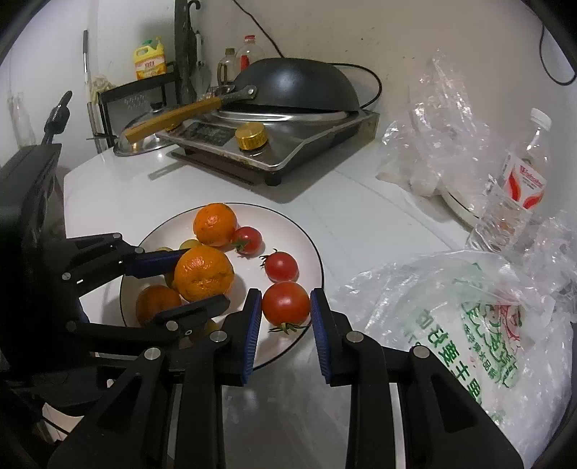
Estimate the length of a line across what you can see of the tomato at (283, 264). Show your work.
Real span: about 2.7 cm
Edges: (266, 273), (294, 259)
Apparent span = sqrt((294 - 266)^2 + (273 - 259)^2) = 31 px
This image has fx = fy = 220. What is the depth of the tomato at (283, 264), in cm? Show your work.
Distance from the camera = focal length * real span / apparent span = 220 * 2.7 / 31 = 19.2 cm
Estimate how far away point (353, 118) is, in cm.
37.0
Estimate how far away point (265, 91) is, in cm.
34.0
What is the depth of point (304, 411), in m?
0.12
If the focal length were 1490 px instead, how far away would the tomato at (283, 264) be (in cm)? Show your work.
Distance from the camera = focal length * real span / apparent span = 1490 * 2.7 / 31 = 129.8 cm
